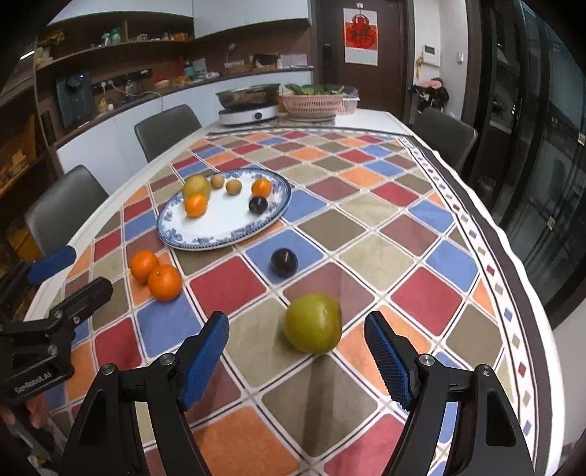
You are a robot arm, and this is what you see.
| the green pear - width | 4 centimeters |
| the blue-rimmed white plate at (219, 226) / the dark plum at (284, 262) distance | 13 centimeters |
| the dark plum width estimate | 3 centimeters |
